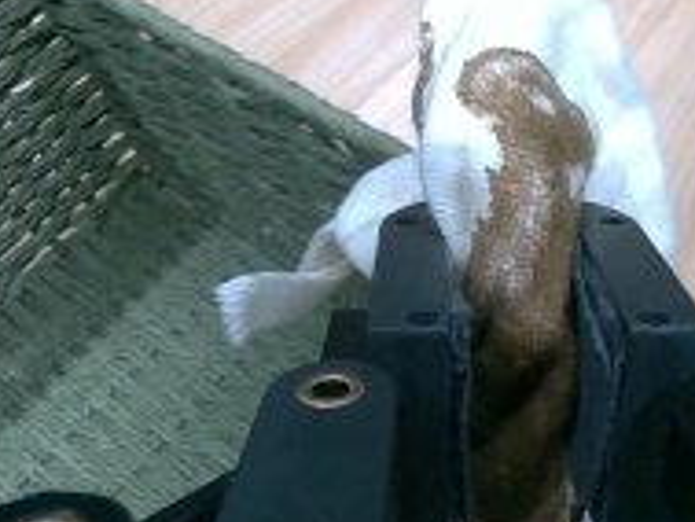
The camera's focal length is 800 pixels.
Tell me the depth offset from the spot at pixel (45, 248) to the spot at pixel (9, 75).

Approx. -5.3 centimeters

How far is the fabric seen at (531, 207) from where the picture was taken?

Approx. 9.0 centimeters

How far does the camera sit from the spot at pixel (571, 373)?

Approx. 8.8 centimeters

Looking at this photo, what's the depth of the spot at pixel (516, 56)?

Approx. 9.5 centimeters

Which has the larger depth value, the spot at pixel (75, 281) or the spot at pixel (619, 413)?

The spot at pixel (75, 281)

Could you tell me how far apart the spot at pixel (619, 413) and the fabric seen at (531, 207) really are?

Approx. 2.5 centimeters

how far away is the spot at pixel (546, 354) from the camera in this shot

Approx. 8.7 centimeters

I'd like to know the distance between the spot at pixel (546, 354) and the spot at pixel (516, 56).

Approx. 3.6 centimeters

